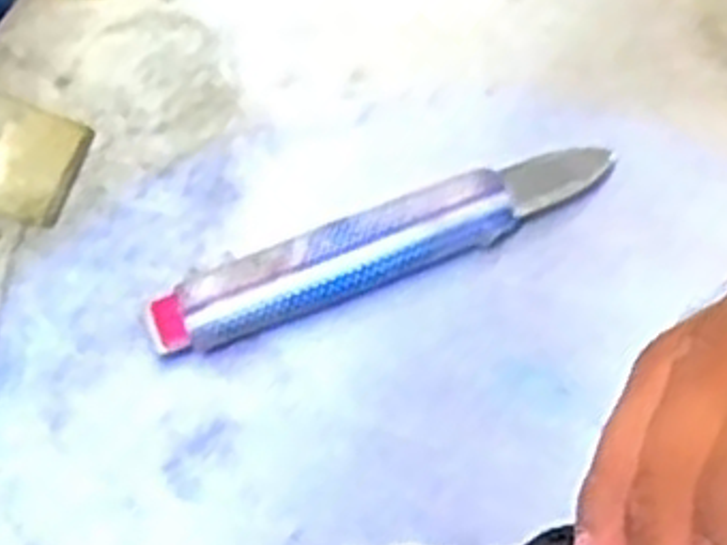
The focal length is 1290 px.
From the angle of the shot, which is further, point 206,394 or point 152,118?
point 152,118

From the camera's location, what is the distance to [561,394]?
42.1 cm

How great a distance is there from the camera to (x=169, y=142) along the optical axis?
1.536ft

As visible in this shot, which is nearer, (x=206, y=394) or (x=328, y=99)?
(x=206, y=394)

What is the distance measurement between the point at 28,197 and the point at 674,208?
0.23m

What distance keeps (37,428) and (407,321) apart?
0.413ft

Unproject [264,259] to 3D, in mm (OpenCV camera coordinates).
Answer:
(-33, -4, 433)

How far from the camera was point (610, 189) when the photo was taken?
45.0 cm

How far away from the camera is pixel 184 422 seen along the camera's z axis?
42.2 centimetres

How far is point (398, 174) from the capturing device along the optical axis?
0.46 metres

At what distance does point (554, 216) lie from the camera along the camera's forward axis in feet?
1.46

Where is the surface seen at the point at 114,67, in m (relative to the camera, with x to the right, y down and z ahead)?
(-0.093, -0.077, 0.483)

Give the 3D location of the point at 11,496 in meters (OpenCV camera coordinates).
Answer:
(-0.112, 0.072, 0.414)

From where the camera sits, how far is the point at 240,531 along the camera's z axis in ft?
1.33

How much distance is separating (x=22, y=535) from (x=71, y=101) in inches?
6.34

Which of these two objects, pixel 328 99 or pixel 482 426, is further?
pixel 328 99

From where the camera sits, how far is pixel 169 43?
1.591 ft

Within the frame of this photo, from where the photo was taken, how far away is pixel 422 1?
1.589 feet

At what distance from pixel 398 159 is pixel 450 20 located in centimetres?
6.2

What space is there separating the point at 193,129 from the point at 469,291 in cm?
12.0

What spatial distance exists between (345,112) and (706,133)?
0.13 metres
